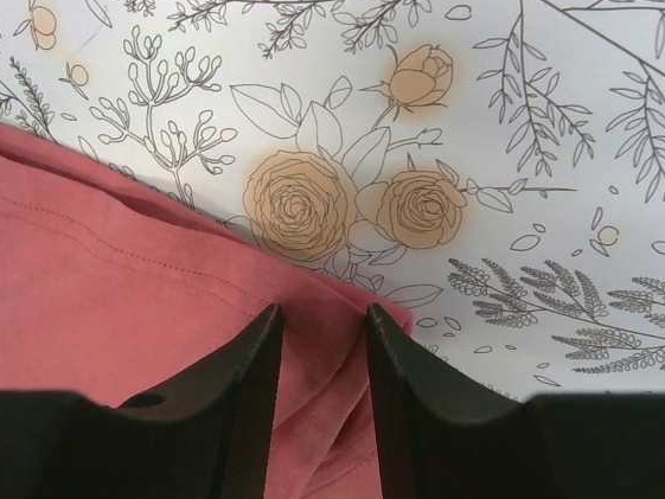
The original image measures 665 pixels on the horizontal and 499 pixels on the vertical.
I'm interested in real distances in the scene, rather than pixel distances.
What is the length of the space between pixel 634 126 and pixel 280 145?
104 mm

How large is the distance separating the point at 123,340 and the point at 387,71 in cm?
13.5

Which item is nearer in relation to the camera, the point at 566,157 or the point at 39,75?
the point at 566,157

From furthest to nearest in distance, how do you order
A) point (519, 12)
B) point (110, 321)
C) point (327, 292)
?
point (110, 321)
point (327, 292)
point (519, 12)

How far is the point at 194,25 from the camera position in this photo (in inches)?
5.78

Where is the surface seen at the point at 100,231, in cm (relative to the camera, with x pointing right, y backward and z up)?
(-8.3, -16.5, 0.6)

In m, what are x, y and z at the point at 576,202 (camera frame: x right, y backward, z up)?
(0.073, -0.139, 0.014)

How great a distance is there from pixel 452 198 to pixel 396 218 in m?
0.019

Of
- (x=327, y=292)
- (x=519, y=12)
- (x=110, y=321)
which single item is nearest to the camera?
(x=519, y=12)

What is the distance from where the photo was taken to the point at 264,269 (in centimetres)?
15.4

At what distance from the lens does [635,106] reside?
128mm

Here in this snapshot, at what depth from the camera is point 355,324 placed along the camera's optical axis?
151mm

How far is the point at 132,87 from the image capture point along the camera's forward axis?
158 mm

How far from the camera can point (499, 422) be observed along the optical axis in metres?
0.041

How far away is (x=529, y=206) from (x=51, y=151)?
6.62 inches

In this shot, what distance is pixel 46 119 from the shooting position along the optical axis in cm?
16.9

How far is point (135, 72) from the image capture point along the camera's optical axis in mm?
156

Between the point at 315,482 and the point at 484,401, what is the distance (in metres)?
0.119

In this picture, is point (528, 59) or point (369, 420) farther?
point (369, 420)

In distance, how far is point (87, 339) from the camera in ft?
0.586

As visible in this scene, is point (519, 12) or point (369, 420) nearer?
point (519, 12)

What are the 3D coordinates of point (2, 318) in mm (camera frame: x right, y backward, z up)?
(-133, -184, -28)

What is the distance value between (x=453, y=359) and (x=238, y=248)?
84 mm
